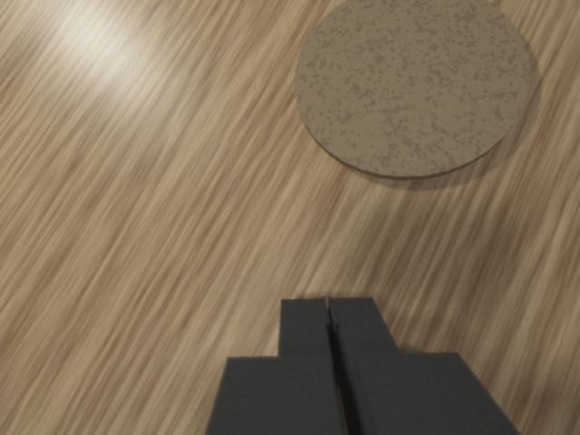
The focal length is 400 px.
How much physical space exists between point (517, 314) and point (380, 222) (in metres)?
0.055

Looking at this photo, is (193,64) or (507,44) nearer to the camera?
(507,44)

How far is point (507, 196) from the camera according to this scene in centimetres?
14.5

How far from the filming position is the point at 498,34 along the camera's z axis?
0.159 metres

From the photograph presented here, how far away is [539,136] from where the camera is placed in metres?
0.149

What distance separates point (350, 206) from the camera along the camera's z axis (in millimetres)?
155

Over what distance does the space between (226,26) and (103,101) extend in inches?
2.73

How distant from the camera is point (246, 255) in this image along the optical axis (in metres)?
0.157

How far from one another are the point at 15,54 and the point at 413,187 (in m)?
0.216

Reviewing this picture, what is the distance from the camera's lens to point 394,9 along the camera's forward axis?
17.2cm

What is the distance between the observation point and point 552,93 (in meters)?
0.153

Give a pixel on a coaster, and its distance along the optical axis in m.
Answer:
(411,84), 0.160 m

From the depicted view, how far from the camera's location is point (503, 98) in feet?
0.497

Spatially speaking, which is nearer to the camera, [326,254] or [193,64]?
[326,254]

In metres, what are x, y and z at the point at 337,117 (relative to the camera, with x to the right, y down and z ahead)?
(0.019, -0.041, 0.162)

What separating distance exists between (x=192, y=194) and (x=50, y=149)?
7.9 cm

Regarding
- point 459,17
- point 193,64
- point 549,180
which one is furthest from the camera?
point 193,64

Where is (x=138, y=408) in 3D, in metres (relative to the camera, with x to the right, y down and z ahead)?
(-0.057, 0.071, 0.148)
